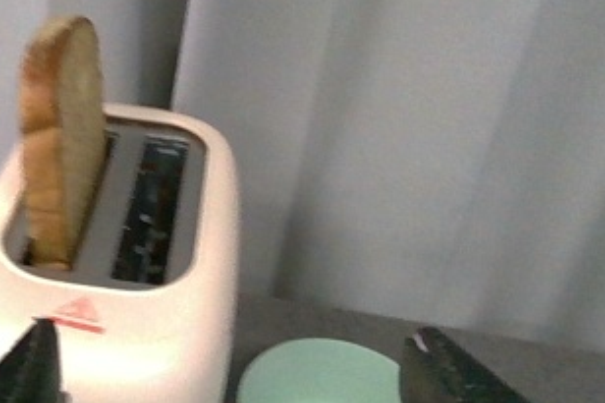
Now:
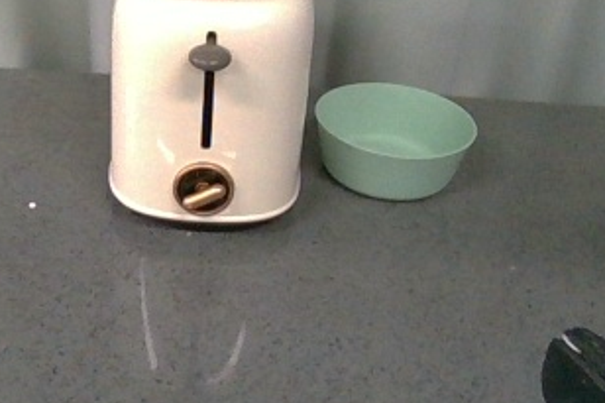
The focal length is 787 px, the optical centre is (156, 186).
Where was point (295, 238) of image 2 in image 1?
out of view
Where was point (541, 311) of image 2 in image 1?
out of view
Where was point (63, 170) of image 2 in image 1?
out of view
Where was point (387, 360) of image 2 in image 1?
out of view
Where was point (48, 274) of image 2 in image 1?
out of view
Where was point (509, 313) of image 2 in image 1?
out of view
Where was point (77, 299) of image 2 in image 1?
out of view
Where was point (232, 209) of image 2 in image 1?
out of view
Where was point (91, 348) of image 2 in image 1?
out of view
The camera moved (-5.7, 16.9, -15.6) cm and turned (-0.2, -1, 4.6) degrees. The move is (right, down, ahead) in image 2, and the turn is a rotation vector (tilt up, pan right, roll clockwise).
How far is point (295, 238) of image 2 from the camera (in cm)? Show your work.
Match in image 1: out of view, so can't triangulate
Depth by eye ≈ 54.0 cm
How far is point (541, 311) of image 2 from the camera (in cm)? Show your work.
Match in image 1: out of view, so can't triangulate
Depth by eye ≈ 47.8 cm
